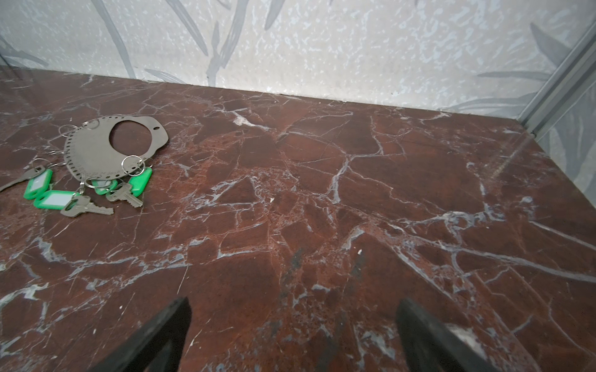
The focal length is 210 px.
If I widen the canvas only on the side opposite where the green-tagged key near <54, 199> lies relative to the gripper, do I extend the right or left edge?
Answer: Right.
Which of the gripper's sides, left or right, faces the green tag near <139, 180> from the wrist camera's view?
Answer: Left.
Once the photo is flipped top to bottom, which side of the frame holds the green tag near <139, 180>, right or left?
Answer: Left.
